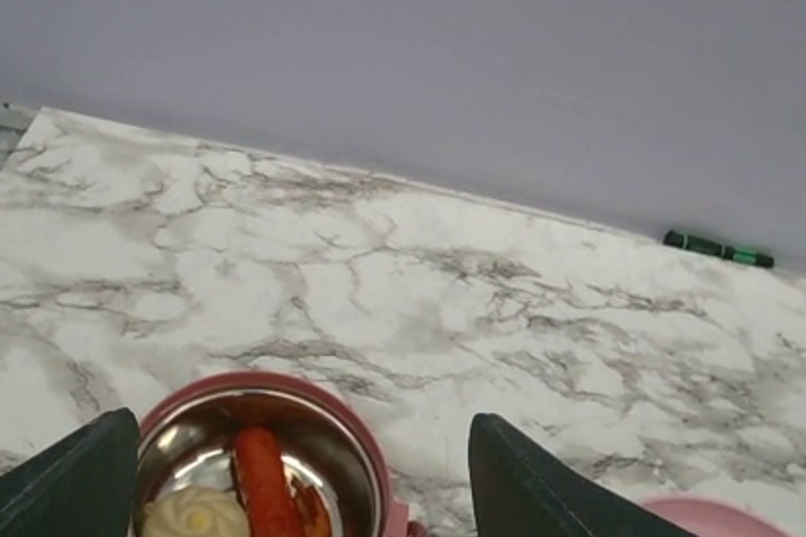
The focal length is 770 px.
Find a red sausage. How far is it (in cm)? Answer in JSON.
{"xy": [258, 453], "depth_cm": 45.1}
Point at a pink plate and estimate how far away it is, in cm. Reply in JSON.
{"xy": [716, 522], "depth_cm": 49.4}
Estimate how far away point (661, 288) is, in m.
0.642
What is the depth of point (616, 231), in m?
0.679
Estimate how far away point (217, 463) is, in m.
0.469
